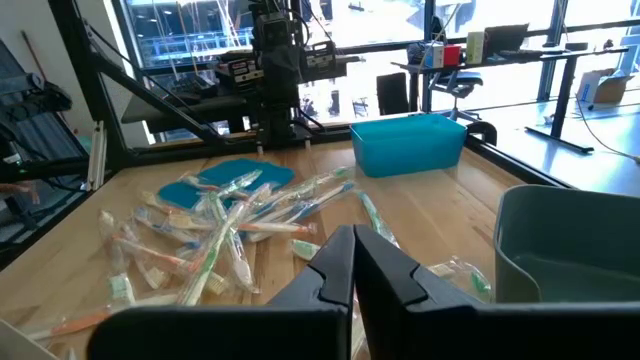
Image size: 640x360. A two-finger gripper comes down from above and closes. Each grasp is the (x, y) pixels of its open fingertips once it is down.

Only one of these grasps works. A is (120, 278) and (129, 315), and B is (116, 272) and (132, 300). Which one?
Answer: A

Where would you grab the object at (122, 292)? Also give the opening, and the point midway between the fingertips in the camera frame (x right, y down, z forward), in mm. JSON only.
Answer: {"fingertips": [[100, 301], [149, 290]], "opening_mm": 47, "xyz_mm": [-205, 117, 326]}

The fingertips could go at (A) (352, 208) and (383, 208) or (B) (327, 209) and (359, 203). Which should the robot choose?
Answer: A

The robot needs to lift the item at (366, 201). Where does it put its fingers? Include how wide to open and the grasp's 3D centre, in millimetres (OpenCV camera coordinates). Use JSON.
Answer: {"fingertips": [[357, 210], [378, 206]], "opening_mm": 32, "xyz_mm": [58, 40, 459]}

